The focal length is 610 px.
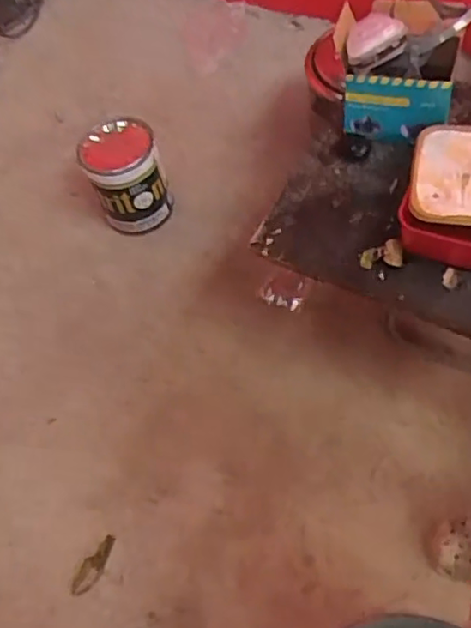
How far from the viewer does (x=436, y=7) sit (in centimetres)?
99.3

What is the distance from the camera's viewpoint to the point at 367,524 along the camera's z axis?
1.039m

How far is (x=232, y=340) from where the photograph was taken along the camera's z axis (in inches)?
48.98

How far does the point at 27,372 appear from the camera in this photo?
1227mm

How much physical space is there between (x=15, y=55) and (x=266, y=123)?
0.673m

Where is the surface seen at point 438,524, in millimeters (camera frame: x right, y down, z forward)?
(338, 350, 1017)

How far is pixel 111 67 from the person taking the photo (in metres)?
1.503

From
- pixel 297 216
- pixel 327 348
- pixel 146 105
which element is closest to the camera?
pixel 297 216

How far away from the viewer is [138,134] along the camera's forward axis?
1.240 m

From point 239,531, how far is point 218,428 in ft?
0.636

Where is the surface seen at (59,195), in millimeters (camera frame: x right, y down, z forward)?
(-411, -278, 1438)

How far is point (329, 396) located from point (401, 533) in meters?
0.274

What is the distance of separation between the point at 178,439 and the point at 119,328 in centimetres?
26.9

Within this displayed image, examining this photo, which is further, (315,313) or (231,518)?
(315,313)

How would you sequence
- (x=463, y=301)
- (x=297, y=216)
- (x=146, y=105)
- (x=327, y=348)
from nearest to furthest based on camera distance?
1. (x=463, y=301)
2. (x=297, y=216)
3. (x=327, y=348)
4. (x=146, y=105)

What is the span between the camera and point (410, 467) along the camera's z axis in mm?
1063

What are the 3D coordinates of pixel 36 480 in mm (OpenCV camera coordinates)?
(-358, 299, 1108)

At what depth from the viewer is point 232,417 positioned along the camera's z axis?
46.53 inches

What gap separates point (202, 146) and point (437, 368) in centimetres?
78.8

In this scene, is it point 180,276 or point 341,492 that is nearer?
point 341,492

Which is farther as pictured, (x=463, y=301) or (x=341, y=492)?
(x=341, y=492)

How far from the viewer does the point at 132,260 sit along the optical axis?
1323 mm

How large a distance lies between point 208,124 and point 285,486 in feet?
2.964
